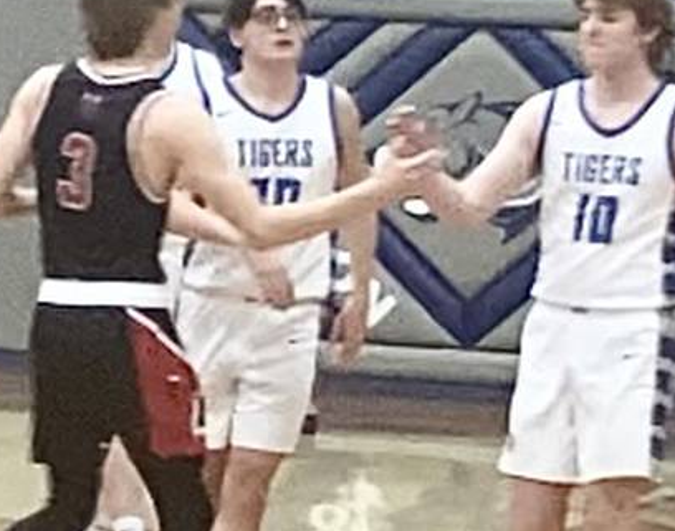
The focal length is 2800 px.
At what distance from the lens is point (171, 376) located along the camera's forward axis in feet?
18.2

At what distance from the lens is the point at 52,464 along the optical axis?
5716 mm

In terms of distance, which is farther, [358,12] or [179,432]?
[358,12]

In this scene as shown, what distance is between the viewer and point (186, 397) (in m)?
5.58

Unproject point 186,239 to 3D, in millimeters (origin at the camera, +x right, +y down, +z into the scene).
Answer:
(-351, -61, 6495)

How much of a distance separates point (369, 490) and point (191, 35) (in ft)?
10.7

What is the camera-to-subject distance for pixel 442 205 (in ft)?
20.2

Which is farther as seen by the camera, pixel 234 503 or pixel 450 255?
pixel 450 255

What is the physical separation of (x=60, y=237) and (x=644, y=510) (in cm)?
497

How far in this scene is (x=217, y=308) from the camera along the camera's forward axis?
670 centimetres

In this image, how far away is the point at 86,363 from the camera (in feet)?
18.3

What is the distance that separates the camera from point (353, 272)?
694 centimetres

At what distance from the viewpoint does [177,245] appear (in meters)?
7.16

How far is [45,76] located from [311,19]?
287 inches

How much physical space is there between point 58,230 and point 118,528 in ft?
7.96

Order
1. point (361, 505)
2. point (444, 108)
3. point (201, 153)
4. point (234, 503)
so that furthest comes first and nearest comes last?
point (444, 108) → point (361, 505) → point (234, 503) → point (201, 153)

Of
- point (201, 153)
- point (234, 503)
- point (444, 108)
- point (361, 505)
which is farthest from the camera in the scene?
point (444, 108)

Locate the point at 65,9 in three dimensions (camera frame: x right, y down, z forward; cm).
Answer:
(-131, -123, 1341)

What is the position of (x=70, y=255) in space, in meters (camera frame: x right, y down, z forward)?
(-0.54, -0.02, 5.62)

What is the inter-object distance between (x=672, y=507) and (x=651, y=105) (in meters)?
4.50

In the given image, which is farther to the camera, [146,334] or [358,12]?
[358,12]

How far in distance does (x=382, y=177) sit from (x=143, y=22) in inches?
22.7

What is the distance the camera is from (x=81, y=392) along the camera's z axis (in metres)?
5.60
